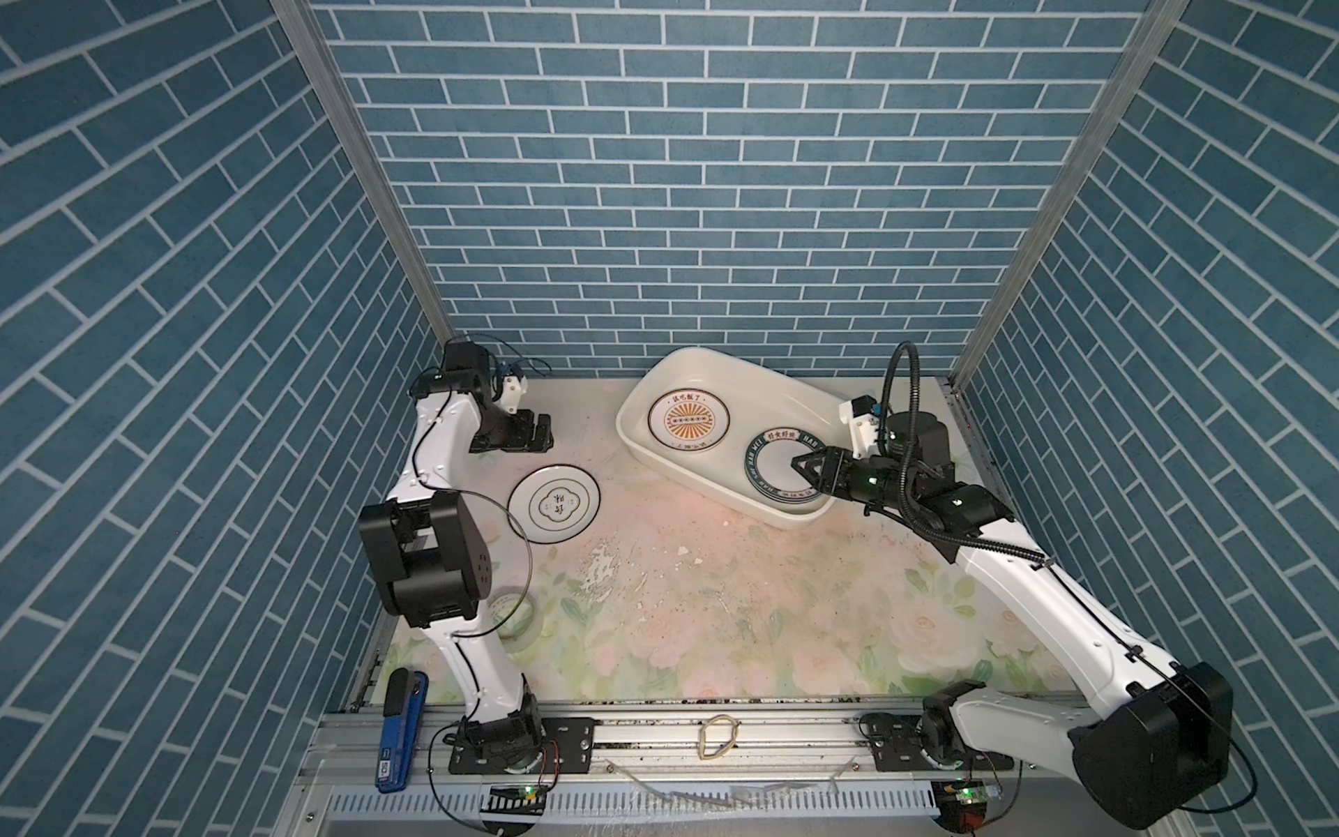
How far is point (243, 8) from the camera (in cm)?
68.4
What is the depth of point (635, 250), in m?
1.009
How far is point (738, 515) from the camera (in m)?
0.997
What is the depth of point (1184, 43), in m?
0.705
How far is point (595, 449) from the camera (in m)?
1.103
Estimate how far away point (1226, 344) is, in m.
0.646
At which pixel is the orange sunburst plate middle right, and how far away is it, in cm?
(684, 420), 113.7 cm
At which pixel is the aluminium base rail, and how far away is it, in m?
(339, 751), 0.758 m
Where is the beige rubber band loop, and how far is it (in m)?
(703, 753), 0.738 m
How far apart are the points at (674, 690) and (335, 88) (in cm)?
105.4
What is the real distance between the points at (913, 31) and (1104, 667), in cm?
82.7
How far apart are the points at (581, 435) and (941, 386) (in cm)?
87.1
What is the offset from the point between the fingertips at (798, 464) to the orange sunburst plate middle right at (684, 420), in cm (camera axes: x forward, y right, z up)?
35.3, -18.2, 7.1
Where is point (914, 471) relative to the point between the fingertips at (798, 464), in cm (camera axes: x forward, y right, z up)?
-19.8, 9.2, 0.7
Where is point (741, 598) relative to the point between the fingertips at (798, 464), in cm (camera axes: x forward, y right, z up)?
11.4, -7.7, -24.3
